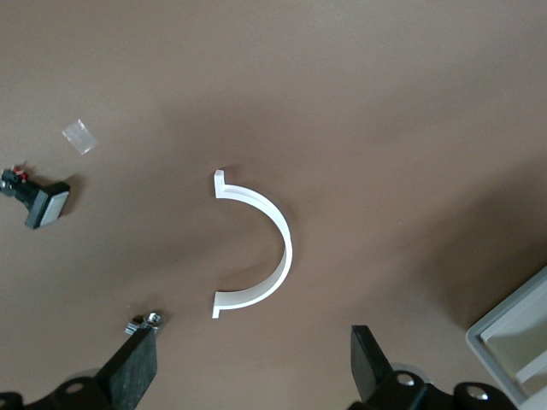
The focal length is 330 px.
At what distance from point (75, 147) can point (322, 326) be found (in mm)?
383

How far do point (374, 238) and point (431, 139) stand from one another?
133 mm

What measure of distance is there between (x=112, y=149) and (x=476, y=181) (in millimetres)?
416

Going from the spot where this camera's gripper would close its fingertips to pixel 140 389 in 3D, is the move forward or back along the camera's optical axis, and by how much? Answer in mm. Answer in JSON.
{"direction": "back", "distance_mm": 33}

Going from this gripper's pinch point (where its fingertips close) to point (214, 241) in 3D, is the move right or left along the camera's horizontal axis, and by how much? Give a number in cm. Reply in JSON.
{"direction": "left", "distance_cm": 6.4}

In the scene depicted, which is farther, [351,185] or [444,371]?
[444,371]

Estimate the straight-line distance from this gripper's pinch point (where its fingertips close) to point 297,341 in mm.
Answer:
341

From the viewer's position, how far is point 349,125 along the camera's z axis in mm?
356

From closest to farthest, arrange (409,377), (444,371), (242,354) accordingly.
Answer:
(409,377)
(242,354)
(444,371)

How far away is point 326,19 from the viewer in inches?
12.37

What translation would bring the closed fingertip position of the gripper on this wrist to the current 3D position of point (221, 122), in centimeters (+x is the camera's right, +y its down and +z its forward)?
(-4.7, -15.3, 18.5)

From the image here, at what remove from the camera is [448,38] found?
0.326m

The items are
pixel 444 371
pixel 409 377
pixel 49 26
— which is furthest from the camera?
pixel 444 371

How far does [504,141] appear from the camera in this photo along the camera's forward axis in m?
0.370

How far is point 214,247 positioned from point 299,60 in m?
0.233

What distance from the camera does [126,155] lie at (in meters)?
0.358

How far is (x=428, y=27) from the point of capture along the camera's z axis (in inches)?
12.62

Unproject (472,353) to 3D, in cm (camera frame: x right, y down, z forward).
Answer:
(30.1, 22.2, 50.4)

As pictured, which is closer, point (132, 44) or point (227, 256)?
point (132, 44)

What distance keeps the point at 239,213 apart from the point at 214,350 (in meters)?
0.223

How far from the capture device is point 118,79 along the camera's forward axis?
327 mm

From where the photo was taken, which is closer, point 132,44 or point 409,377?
point 409,377

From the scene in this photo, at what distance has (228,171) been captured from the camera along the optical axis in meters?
0.370

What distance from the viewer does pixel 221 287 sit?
0.433 m

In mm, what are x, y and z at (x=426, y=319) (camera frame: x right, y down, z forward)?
(217, 160, 473)

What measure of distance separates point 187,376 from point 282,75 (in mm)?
442

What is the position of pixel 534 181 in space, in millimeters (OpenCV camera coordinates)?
(309, -33, 392)
